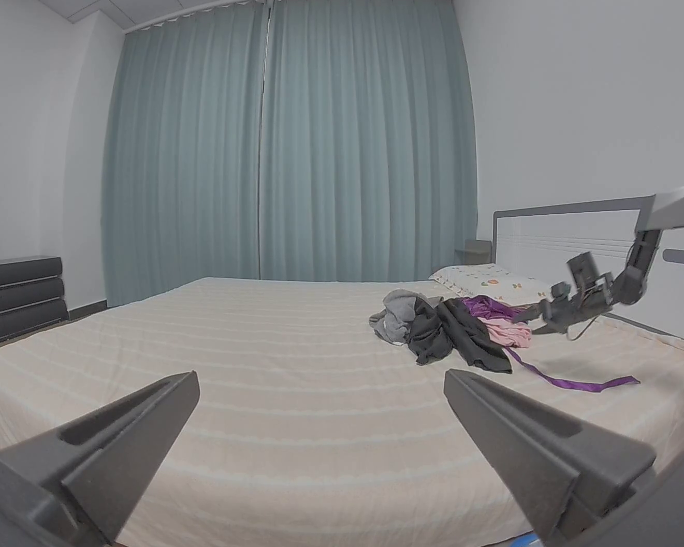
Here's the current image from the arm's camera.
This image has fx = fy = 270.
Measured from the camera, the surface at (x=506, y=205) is 1.551 meters away.
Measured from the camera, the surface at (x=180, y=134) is 1.812 meters away.
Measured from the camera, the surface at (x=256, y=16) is 1.643 meters away.
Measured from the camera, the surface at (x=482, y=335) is 0.728 meters away.
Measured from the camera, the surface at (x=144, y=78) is 1.709 meters away.
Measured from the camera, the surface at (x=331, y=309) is 1.104 meters away.
